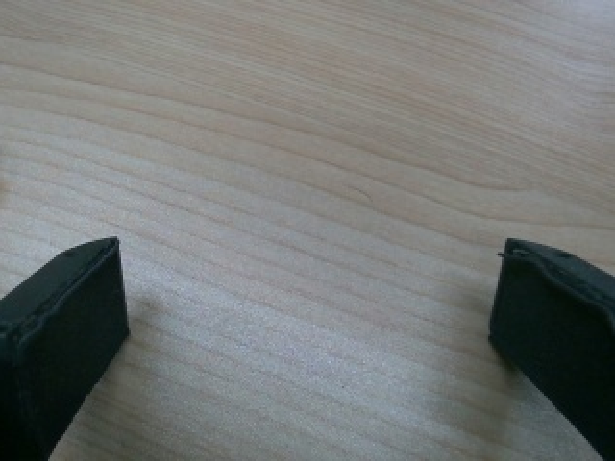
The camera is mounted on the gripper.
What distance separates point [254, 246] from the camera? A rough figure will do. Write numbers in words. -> eleven centimetres
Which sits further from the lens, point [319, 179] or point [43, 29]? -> point [43, 29]
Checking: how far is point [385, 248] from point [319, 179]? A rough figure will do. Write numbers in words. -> three centimetres
